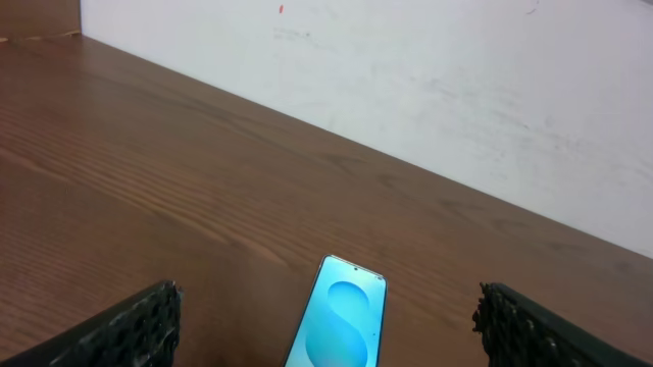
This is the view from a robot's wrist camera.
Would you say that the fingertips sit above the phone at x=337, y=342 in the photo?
yes
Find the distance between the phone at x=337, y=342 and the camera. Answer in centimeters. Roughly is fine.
26
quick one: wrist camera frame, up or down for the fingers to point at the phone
down
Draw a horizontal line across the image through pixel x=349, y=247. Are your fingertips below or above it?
below
